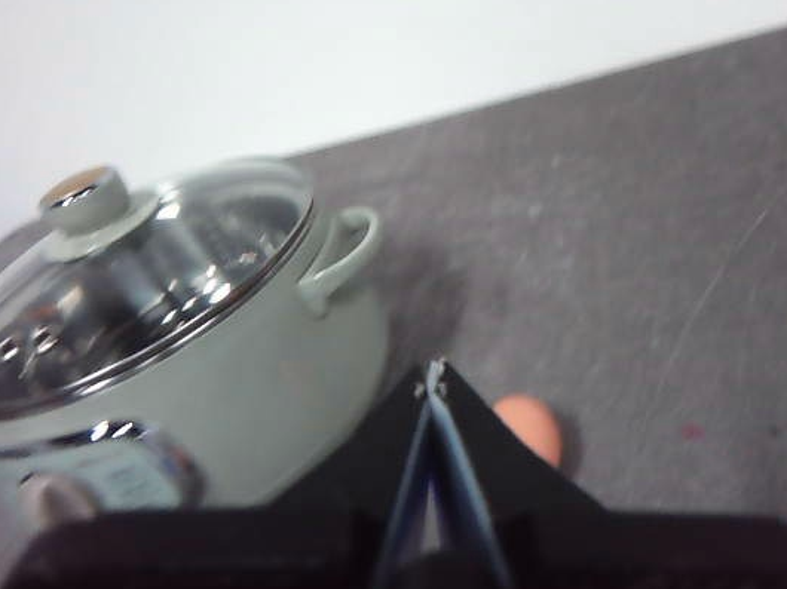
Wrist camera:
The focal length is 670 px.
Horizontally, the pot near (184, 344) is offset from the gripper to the left.
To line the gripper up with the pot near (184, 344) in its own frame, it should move 114 mm to the left and 80 mm down.
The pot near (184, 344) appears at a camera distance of 310 mm.
